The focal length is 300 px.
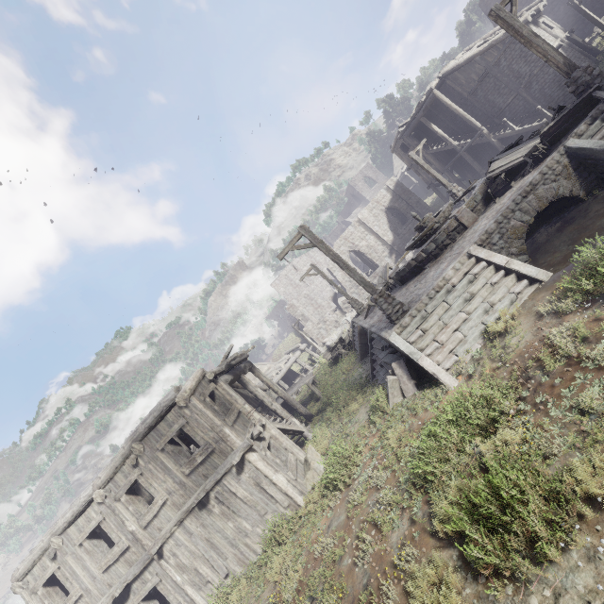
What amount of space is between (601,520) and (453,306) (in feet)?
20.4

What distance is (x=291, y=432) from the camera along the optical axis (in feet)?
44.0

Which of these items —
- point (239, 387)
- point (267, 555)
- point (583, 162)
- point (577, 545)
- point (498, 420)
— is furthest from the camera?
point (239, 387)

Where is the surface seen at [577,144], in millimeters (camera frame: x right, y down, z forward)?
(8241, -4707, 9047)

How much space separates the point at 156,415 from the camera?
1004 cm

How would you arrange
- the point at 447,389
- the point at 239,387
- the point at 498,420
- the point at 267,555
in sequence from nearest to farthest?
the point at 498,420 → the point at 447,389 → the point at 267,555 → the point at 239,387

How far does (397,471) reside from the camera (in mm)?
6891

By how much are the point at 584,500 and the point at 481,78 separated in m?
31.2

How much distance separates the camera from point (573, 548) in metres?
3.30

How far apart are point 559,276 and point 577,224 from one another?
253cm

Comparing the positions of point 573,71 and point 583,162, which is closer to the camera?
point 583,162

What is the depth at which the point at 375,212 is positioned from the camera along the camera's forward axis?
35.8m

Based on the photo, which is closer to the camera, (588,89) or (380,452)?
(380,452)

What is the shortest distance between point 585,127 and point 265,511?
15574mm

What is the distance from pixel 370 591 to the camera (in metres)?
5.15

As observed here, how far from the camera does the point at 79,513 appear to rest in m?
10.3

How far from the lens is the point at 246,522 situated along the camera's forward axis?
973 cm

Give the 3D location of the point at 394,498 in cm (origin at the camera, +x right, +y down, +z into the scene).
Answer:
(188, 403, 618)

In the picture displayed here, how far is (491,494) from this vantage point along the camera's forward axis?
421 cm

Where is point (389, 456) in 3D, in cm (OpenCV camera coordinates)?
(219, 387, 757)

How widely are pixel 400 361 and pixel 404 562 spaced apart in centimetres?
534

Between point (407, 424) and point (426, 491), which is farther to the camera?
point (407, 424)

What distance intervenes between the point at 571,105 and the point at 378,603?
15.6 m
